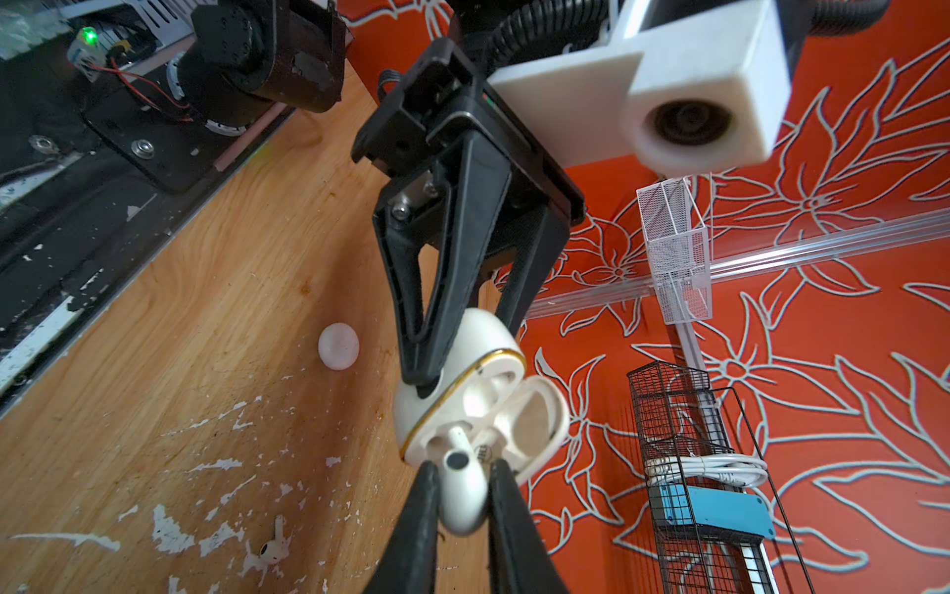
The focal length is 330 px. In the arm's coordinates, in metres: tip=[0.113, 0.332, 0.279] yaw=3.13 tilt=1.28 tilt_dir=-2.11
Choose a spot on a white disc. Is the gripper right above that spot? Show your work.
White disc: pixel (338, 345)
Where the gripper would land: (100, 485)
Error right in the picture ≈ 0.144 m
Error up in the picture ≈ 0.126 m
Picture right, in the arm's axes = (cos(yaw), sin(yaw)) = (cos(3.13), sin(3.13)) = (-1.000, 0.012)
Picture up, in the arm's axes = (-sin(yaw), cos(yaw)) = (-0.012, -1.000)
Move = error right × picture right + error up × picture up = 0.144 × (-1.000, 0.012) + 0.126 × (-0.012, -1.000) = (-0.146, -0.124) m
Target = tip + move = (0.113, 0.332) + (-0.146, -0.124) = (-0.033, 0.208) m
Length of the move = √((-0.146)² + (-0.124)²) = 0.192 m
Lined up (within 0.02 m)? 0.192 ≥ 0.02, so no
